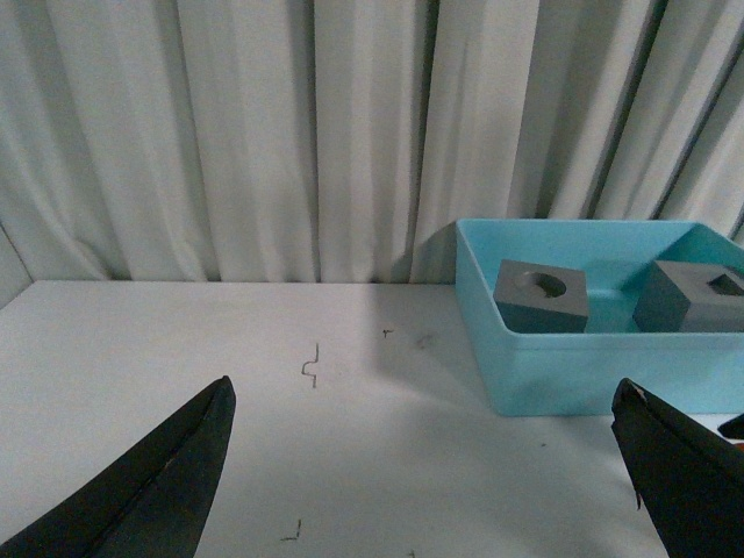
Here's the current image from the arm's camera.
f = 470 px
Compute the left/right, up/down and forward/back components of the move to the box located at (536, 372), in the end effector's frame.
Right by 131 millimetres, down by 191 millimetres, forward by 226 millimetres
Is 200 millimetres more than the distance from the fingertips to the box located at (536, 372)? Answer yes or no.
No
